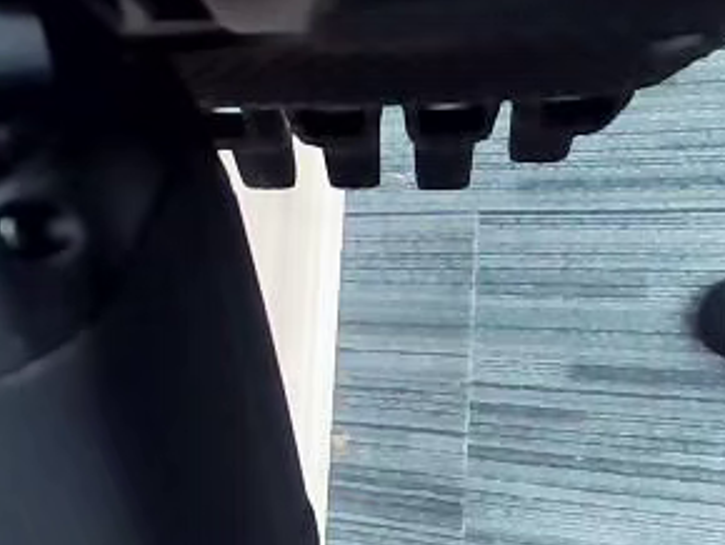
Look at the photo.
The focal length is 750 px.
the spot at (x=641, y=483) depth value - 22.1 inches
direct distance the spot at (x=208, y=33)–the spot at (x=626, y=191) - 22.3 inches
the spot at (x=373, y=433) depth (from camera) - 24.8 inches
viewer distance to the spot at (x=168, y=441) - 2.4 inches
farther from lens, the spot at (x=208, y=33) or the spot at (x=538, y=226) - The spot at (x=538, y=226)
